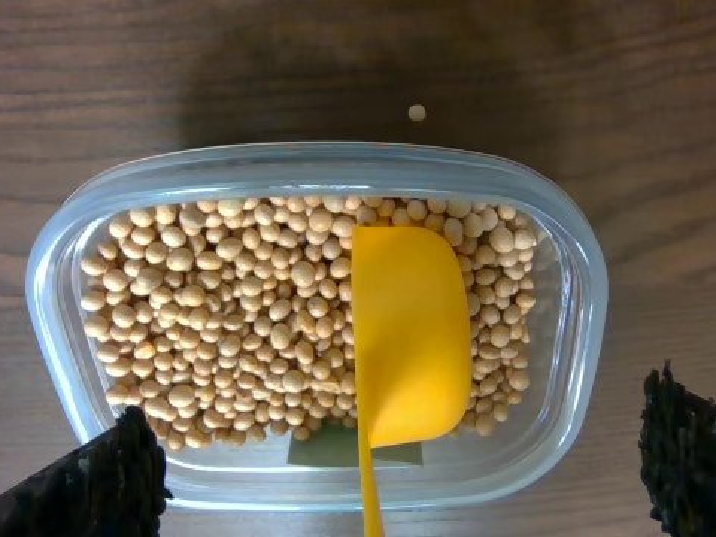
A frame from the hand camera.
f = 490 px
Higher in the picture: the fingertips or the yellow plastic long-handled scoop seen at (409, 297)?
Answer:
The yellow plastic long-handled scoop seen at (409, 297).
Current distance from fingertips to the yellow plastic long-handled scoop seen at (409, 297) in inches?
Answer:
Around 1.9 inches.
